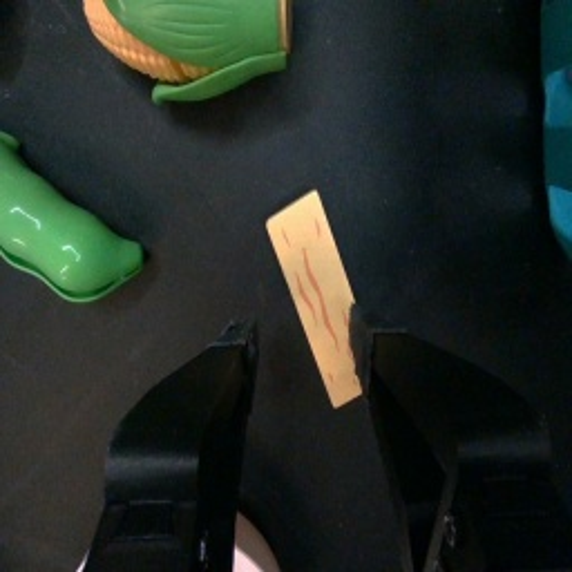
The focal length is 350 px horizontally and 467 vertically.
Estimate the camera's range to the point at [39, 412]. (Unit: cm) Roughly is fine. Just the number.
18
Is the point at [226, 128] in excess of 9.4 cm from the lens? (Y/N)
Y.
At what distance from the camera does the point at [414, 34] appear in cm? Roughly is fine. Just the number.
15
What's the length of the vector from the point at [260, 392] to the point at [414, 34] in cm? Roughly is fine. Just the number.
14
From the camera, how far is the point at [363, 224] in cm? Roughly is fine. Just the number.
16
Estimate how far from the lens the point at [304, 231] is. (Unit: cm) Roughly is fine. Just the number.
16
